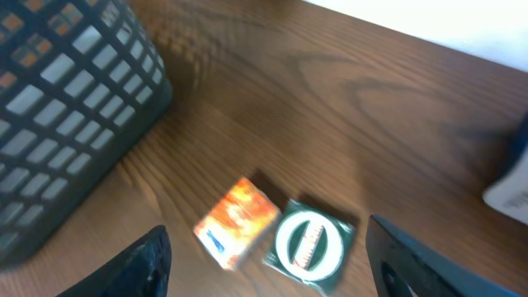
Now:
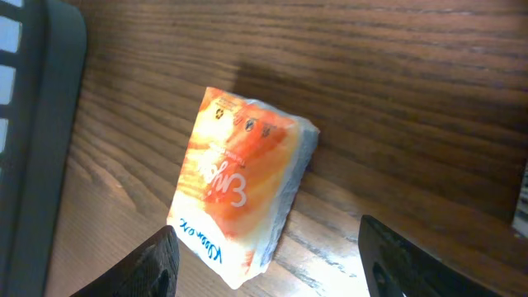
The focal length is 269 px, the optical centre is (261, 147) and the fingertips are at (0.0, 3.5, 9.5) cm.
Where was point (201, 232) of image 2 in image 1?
[217, 239]
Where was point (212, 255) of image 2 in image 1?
[219, 251]
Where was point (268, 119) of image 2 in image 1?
[266, 203]
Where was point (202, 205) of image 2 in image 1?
[224, 227]
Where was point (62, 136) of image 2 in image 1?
[120, 148]
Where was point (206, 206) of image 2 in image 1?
[226, 228]
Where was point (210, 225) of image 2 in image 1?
[225, 237]
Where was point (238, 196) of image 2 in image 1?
[244, 229]
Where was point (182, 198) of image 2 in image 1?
[212, 220]
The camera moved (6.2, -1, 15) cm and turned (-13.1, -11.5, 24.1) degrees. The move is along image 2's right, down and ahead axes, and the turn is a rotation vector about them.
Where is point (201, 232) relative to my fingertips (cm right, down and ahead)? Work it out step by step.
In image 1: (217, 239)
Lens distortion: small
Without the rotation = (217, 239) rotated by (13.1, 11.5, -24.1) degrees = (298, 174)
Disparity in x = 298 - 201 = 97 px
Pixels from centre = 298 - 261 = 37 px
Depth = (focal length * move right - pixels from centre * move ahead) / disparity = (269 * 6.2 - 37 * 15) / 97 = (1667.8 - 555) / 97 = 1112.8 / 97 = 11.5 cm
Right of the camera = (x - centre x) * depth / focal length = (201 - 261) * 11.5 / 269 = -2.6 cm
Down from the camera = (y - centre y) * depth / focal length = (232 - 147) * 11.5 / 269 = 3.6 cm
Offset = (right, down, depth) - fingertips = (-2.6, 3.6, 11.5) - (0.0, 3.5, 9.5) = (-2.6, 0.1, 2.0) cm
Between the fingers? no
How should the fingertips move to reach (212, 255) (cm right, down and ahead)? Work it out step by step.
In image 1: (219, 251)
Lens distortion: small
Without the rotation = (219, 251) rotated by (13.1, 11.5, -24.1) degrees = (304, 183)
Disparity in x = 304 - 212 = 92 px
Pixels from centre = 304 - 261 = 43 px
Depth = (focal length * move right - pixels from centre * move ahead) / disparity = (269 * 6.2 - 43 * 15) / 92 = (1667.8 - 645) / 92 = 1022.8 / 92 = 11.1 cm
Right of the camera = (x - centre x) * depth / focal length = (212 - 261) * 11.1 / 269 = -2.0 cm
Down from the camera = (y - centre y) * depth / focal length = (255 - 147) * 11.1 / 269 = 4.5 cm
Offset = (right, down, depth) - fingertips = (-2.0, 4.5, 11.1) - (0.0, 3.5, 9.5) = (-2.0, 1.0, 1.6) cm
Between the fingers? maybe
